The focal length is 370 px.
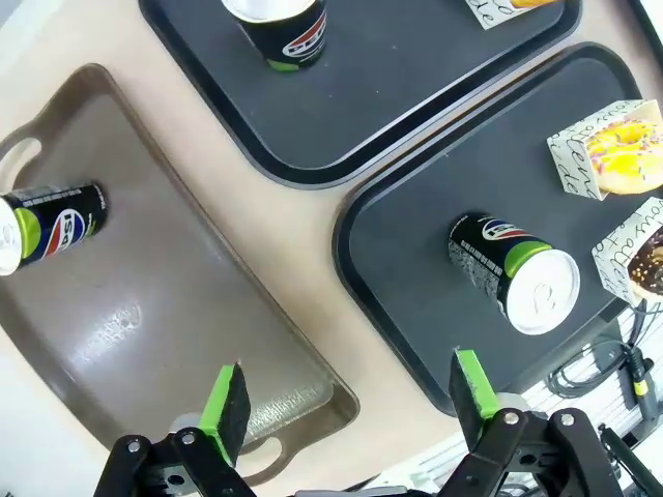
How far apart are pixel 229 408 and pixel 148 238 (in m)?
0.223

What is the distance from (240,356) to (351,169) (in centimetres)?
19.0

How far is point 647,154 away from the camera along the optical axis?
0.196 metres

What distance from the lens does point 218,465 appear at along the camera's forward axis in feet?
0.270

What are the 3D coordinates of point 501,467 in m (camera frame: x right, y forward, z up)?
(0.039, 0.075, -0.048)

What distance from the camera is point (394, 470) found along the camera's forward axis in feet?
1.832

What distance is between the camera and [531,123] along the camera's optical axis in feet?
0.891

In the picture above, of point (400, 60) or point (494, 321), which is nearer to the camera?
point (400, 60)

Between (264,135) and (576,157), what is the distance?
24.5 centimetres

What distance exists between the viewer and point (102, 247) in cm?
28.6

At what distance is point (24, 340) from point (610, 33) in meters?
0.689

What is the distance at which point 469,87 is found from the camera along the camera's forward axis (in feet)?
0.856

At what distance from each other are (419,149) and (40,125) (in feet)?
1.072

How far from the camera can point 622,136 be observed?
0.225 metres

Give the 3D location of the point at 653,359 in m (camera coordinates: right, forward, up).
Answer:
(0.644, 0.556, -0.189)

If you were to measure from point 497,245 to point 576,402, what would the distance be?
564 millimetres

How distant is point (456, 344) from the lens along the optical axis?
332 mm

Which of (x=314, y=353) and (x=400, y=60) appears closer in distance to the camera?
(x=400, y=60)

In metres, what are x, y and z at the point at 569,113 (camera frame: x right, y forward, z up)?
(0.205, 0.269, 0.137)

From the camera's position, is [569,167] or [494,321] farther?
[494,321]

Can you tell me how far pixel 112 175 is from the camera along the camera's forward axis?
0.878ft
